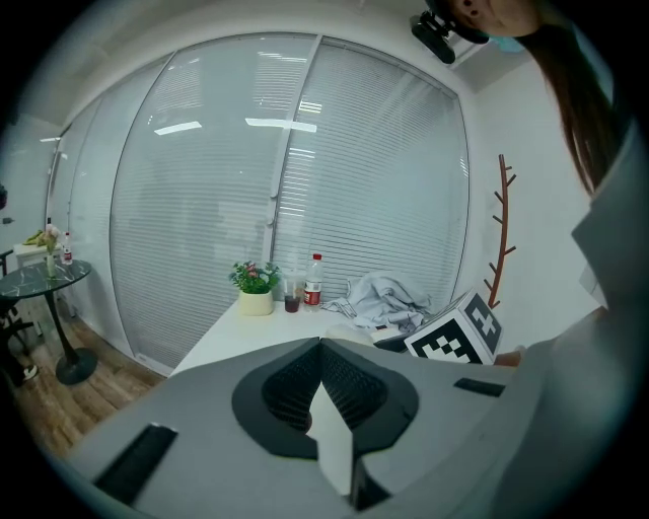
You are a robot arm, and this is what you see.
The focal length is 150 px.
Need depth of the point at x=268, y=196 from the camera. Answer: around 56.1 cm
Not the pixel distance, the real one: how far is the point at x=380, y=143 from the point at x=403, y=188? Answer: around 24.1 cm
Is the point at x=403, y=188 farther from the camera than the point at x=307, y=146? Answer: yes
